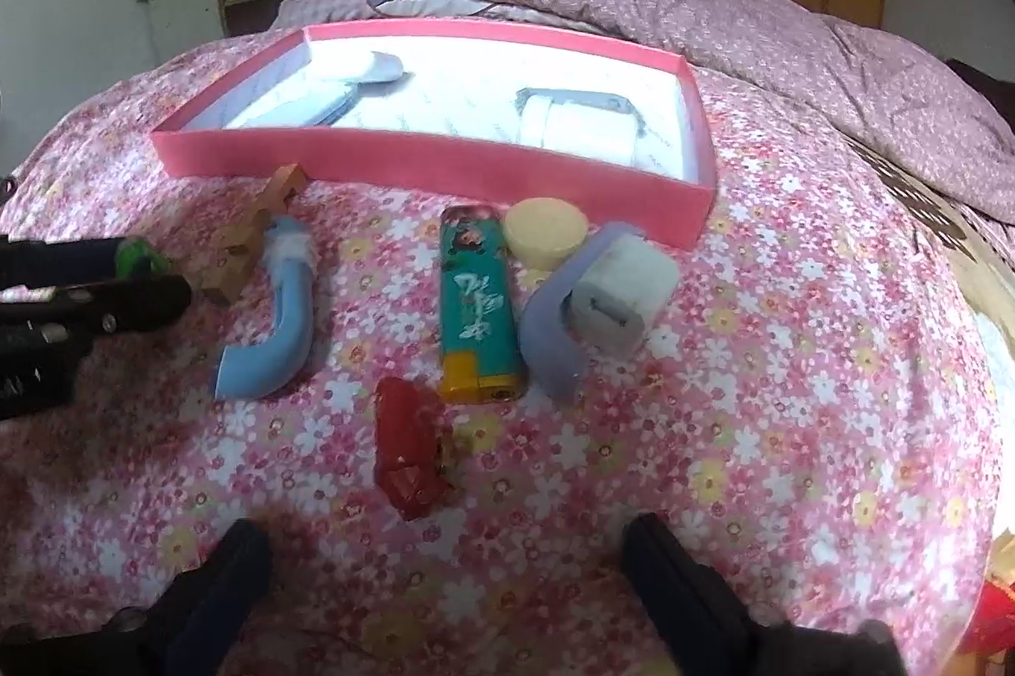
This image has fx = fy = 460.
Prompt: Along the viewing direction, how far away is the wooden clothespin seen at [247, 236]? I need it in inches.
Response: 6.3 inches from the camera.

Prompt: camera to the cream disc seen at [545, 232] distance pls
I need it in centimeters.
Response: Its depth is about 15.3 centimeters.

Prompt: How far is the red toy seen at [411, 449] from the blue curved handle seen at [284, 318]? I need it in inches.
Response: About 2.4 inches, straight-line.

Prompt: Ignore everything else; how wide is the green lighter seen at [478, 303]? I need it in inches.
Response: I'd put it at 0.9 inches.

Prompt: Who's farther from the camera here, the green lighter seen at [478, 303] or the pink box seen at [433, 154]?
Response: The pink box, I'd say.

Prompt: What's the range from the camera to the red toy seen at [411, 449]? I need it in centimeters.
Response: 11.4 centimeters, roughly.

